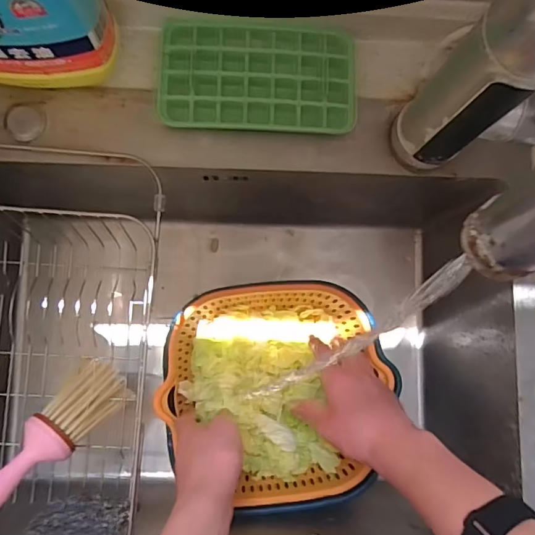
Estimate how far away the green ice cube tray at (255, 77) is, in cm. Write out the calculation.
Endpoints: (157, 72), (354, 83)
True size ≈ 18.4 cm
Apparent size = √((354 − 157)² + (83 − 72)²) = 197 px
Focal length ≈ 460 px
Depth = focal length × true size / apparent size = 460 × 18.4 / 197 = 43.0 cm
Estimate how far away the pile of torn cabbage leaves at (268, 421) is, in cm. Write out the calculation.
Endpoints: (258, 312), (258, 478)
True size ≈ 19.5 cm
Apparent size = 478 − 312 = 166 px
Depth = focal length × true size / apparent size = 460 × 19.5 / 166 = 54.0 cm
